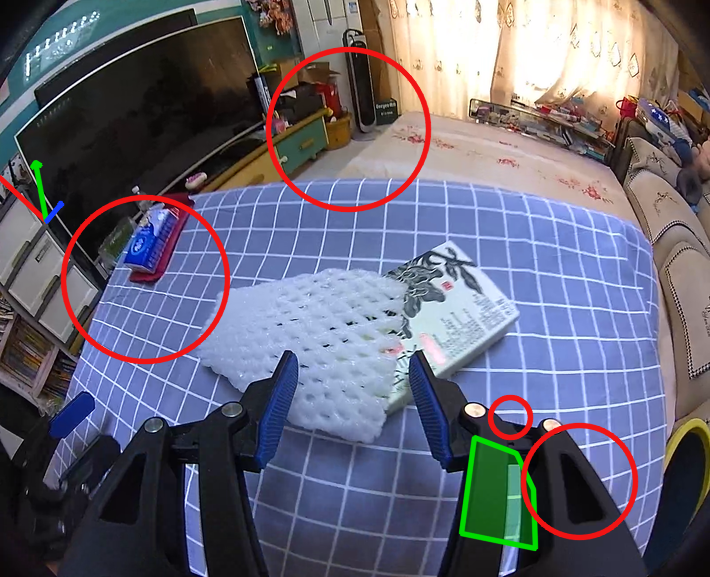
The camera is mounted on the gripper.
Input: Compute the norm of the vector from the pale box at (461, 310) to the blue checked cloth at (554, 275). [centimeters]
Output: 10.9
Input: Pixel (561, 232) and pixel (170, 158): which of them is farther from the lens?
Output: pixel (170, 158)
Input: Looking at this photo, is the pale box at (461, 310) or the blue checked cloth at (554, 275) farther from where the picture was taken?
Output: blue checked cloth
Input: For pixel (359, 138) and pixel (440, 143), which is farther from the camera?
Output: pixel (359, 138)
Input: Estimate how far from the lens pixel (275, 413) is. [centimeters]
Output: 8.1
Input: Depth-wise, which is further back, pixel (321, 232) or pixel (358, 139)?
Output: pixel (358, 139)
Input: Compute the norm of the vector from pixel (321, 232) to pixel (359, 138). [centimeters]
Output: 199.9
